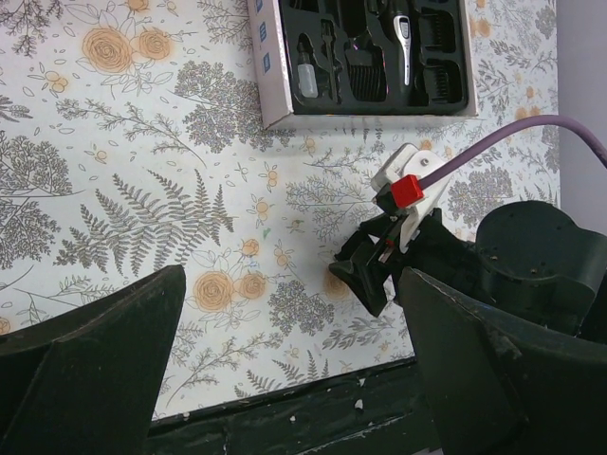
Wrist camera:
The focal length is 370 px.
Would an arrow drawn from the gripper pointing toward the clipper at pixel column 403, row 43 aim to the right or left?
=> right
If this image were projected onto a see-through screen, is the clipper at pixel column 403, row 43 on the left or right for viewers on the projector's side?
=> right
